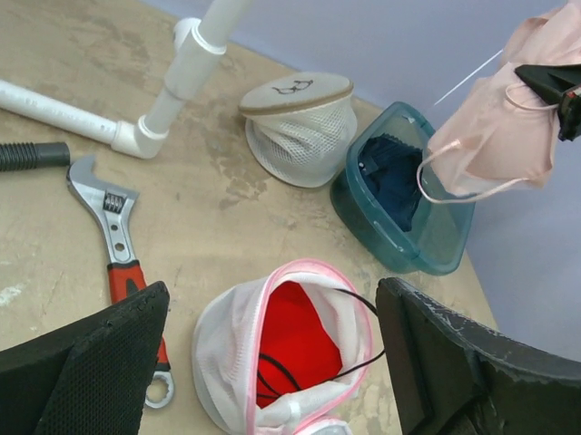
Input: Would the hand remain short of the red-handled adjustable wrench @ <107, 198> following a 20 inches forward move along its axis?
Output: no
Input: Distance, please: fingertips to the laundry bag @ <283, 357>. Reply in plain English.
Output: Distance is 10.9 inches.
Input: I'm aiming for the red-handled adjustable wrench @ <107, 198>: left or right from here? Reply in plain English.
Output: Left, I think.
